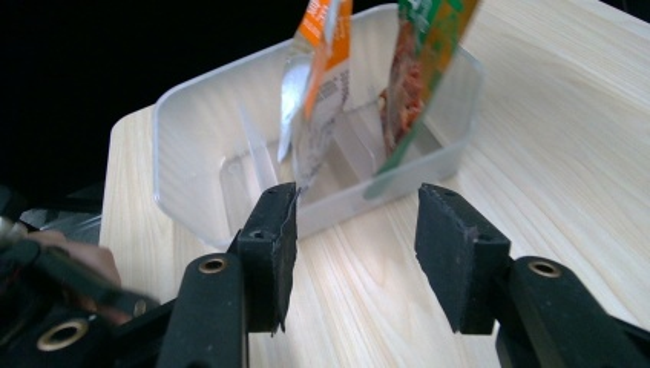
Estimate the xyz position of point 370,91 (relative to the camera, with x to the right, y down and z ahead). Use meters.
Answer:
(0.048, -0.099, 0.354)

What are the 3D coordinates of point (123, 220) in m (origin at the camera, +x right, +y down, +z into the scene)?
(-0.205, 0.037, 0.338)

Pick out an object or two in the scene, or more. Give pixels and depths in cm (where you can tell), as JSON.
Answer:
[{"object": "green-and-orange packet", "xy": [417, 69], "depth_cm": 22.0}, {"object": "orange-and-white packet", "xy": [319, 85]}]

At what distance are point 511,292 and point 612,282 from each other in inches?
8.43

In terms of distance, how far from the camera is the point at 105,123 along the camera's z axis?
93.0 centimetres

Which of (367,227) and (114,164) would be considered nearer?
(367,227)

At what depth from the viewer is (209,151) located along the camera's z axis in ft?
1.090

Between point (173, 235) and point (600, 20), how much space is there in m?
0.504

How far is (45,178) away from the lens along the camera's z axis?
3.343 ft

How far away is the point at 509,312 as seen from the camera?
68 millimetres

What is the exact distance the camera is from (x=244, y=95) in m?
0.311

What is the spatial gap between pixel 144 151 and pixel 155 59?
563 millimetres

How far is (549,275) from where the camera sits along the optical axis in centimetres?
6.5

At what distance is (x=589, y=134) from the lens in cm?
28.4

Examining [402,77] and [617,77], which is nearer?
[402,77]

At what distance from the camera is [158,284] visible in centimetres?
28.6

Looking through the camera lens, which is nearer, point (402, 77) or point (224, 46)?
point (402, 77)

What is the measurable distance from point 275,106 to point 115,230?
0.202m
